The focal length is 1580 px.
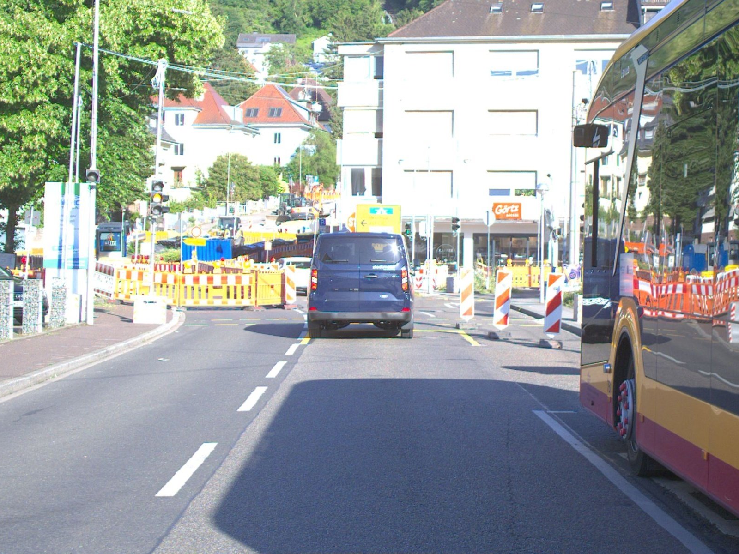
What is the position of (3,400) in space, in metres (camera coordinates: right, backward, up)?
(-4.09, -17.64, -1.36)

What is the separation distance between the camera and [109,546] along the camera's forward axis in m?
8.31

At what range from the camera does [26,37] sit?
42902mm

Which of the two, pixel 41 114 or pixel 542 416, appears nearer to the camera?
pixel 542 416

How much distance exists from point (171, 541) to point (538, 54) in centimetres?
7166

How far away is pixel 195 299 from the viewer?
44835 millimetres

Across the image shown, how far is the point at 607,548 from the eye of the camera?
828cm

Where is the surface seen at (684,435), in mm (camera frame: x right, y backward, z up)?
(1890, -9521, -944)

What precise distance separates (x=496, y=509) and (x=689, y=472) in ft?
3.87

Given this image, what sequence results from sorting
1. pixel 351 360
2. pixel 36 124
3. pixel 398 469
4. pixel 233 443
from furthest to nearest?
pixel 36 124 > pixel 351 360 > pixel 233 443 > pixel 398 469

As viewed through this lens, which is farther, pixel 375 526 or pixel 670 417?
pixel 670 417

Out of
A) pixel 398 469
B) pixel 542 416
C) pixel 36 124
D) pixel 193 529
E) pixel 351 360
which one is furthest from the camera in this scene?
pixel 36 124

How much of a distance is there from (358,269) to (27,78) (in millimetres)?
17929

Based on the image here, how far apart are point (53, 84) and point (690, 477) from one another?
1442 inches

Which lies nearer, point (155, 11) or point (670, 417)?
point (670, 417)

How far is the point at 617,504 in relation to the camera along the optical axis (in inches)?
386

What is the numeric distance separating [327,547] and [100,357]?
16022 millimetres

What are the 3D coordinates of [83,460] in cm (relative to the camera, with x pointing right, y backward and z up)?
(-217, -1199, -139)

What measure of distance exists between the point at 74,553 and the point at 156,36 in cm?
3799

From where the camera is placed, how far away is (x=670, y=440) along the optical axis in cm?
974

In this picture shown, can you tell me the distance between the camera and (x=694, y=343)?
9179mm

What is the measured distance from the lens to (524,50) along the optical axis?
78474 mm

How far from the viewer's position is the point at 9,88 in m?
43.4
